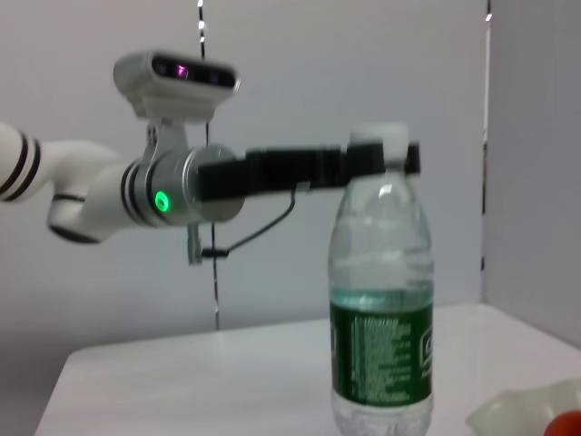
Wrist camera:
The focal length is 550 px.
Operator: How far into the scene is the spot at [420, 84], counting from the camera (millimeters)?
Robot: Roughly 771 millimeters from the viewpoint.
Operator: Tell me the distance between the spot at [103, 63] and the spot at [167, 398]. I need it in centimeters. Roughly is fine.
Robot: That's roughly 41 centimeters.
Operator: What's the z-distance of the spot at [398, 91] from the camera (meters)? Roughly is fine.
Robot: Somewhere near 0.77 meters.
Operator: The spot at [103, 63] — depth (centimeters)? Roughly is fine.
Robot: Around 69 centimeters.
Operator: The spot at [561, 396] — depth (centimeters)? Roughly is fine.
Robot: I'd say 44 centimeters.
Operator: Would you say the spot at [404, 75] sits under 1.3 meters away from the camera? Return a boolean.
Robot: true
